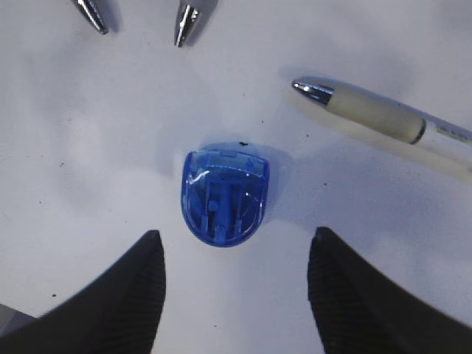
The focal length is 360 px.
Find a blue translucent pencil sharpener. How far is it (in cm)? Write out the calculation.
Position in the image: (225, 184)
Opposite edges: (218, 246), (228, 150)
Size in pixels = sqrt((228 - 218)**2 + (246 - 150)**2) = 97 px
Actual size ~ 4.1 cm
Distance = focal length * actual size / size in pixels = 360 * 4.1 / 97 = 15.2 cm
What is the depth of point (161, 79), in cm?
15.8
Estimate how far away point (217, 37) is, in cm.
15.2
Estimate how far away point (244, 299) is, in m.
0.184
